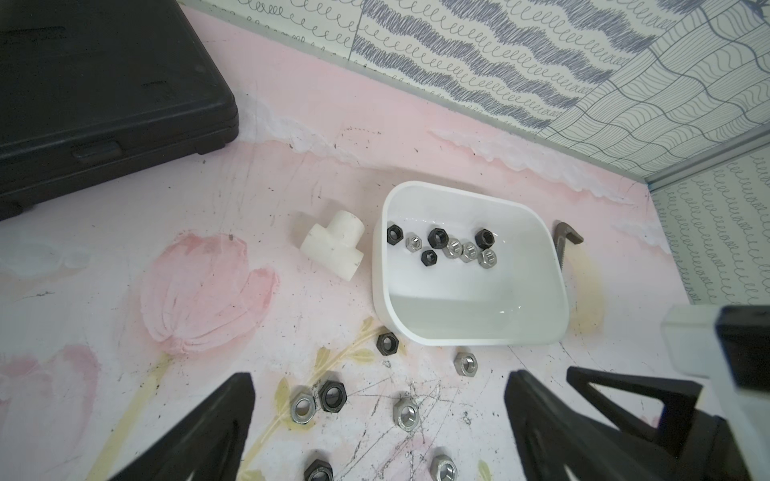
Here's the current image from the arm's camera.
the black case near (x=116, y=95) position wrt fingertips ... Left 23 cm; up 8 cm; forward 19 cm.
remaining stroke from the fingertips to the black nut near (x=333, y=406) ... 10 cm.
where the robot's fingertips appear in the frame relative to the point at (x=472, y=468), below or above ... Above.
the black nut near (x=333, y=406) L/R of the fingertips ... Left.
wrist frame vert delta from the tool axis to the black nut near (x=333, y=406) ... Down 16 cm.
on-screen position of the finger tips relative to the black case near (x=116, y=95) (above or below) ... Below.
